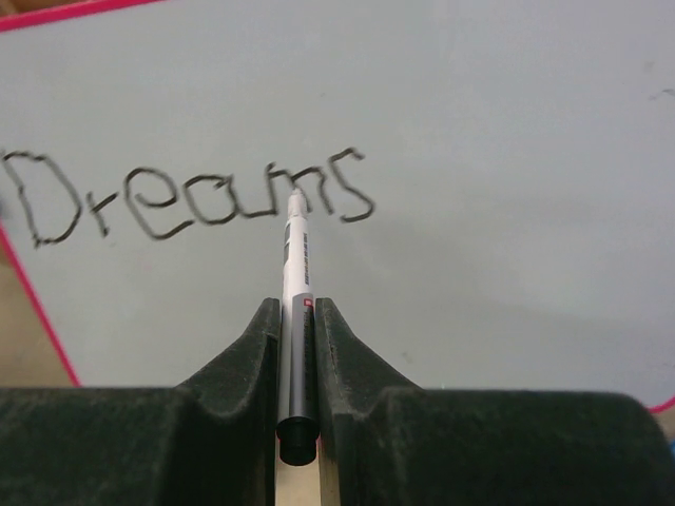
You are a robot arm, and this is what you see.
[INFO] distance camera to the surface at [584, 83]: 21.9 cm
[INFO] the surface at [70, 190] range from camera: 24.9 cm
[INFO] camera range to the surface at [34, 191]: 25.0 cm
